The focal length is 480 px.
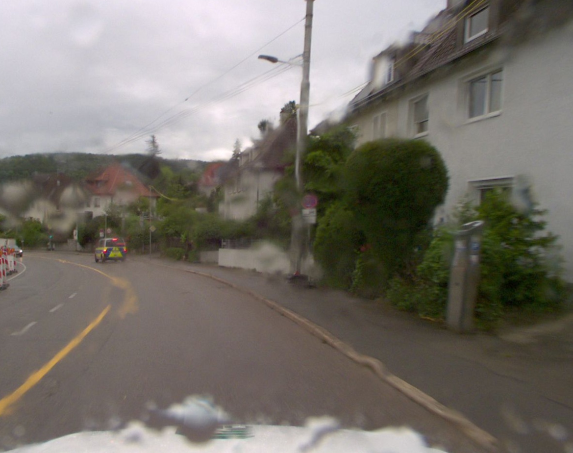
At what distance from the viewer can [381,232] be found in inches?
437

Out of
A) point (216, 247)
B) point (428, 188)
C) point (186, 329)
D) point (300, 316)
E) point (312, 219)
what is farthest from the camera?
point (216, 247)

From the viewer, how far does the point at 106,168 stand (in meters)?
74.8

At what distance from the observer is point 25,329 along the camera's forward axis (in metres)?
8.13

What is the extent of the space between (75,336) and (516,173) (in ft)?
33.9

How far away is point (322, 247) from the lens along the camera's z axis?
15.5 meters

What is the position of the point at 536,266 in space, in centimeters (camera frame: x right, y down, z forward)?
(446, 74, 963)

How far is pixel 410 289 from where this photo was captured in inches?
408

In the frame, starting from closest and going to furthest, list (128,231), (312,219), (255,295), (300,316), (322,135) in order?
(300,316) → (255,295) → (312,219) → (322,135) → (128,231)

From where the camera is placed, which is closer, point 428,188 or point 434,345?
point 434,345

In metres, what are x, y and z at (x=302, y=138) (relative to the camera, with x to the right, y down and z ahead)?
(0.39, -3.05, 17.05)

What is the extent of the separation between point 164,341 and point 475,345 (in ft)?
14.5

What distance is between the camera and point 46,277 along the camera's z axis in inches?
873

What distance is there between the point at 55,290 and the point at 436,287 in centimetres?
1266

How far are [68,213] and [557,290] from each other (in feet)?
254

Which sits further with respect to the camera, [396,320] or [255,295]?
[255,295]

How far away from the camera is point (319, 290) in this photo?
13759 mm

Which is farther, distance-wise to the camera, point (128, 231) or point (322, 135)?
point (128, 231)

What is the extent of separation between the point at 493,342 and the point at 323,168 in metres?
10.1

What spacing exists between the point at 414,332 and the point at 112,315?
6.23 metres

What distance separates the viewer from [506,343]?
7091 mm

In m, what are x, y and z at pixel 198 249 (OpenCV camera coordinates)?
(-6.34, 1.56, 32.71)

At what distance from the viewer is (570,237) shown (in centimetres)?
1069
